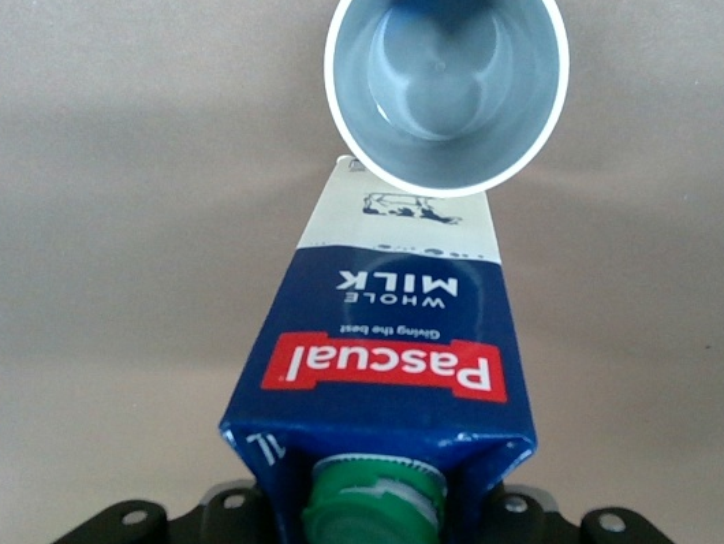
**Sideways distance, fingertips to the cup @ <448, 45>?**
right by 24 mm

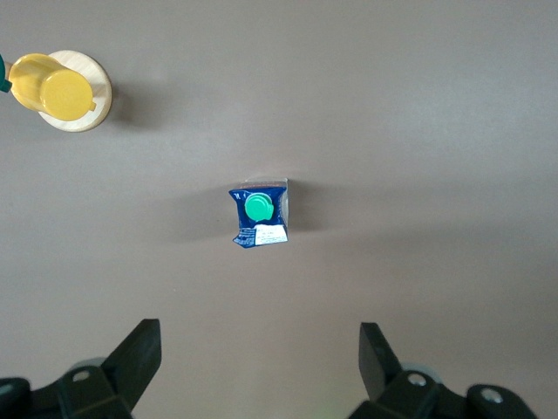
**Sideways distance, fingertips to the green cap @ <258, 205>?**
left by 17 mm

